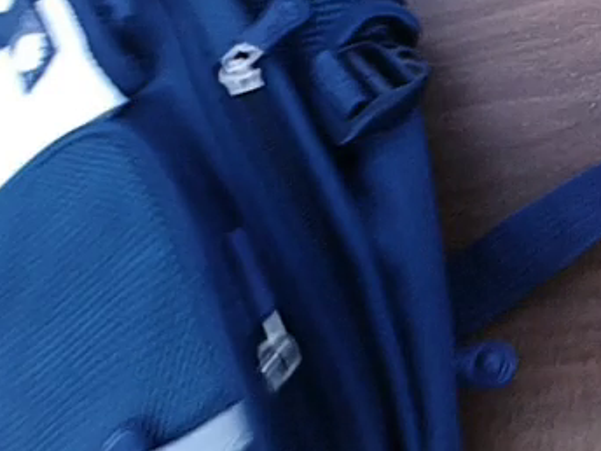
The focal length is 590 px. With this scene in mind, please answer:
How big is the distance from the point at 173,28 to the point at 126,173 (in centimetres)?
5.8

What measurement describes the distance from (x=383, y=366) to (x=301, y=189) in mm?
54

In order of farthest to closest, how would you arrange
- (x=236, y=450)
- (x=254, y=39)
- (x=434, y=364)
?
(x=254, y=39)
(x=434, y=364)
(x=236, y=450)

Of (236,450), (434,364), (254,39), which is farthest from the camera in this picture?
(254,39)

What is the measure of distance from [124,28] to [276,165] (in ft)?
0.25

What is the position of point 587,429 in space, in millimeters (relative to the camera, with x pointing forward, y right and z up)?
(158, 86, -62)

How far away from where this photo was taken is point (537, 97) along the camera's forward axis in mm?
193

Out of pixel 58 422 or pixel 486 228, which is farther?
pixel 486 228

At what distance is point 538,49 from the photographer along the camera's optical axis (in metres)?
0.20

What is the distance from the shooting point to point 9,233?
17.4 centimetres

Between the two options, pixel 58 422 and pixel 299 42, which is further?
pixel 299 42

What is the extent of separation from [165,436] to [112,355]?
0.087ft

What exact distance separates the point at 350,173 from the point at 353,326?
1.71 inches

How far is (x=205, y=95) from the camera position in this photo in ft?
0.58

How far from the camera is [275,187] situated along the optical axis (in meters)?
0.17

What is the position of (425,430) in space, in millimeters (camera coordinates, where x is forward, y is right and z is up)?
(151, 33, -55)

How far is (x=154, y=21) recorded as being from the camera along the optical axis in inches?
7.48

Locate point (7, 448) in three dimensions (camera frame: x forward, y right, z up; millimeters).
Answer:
(154, -88, -66)

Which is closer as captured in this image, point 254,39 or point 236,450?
point 236,450

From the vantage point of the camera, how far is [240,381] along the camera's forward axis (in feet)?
0.45

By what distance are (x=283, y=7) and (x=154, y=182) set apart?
7.2cm

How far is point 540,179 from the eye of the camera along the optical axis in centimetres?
18.6

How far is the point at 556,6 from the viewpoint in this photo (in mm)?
197
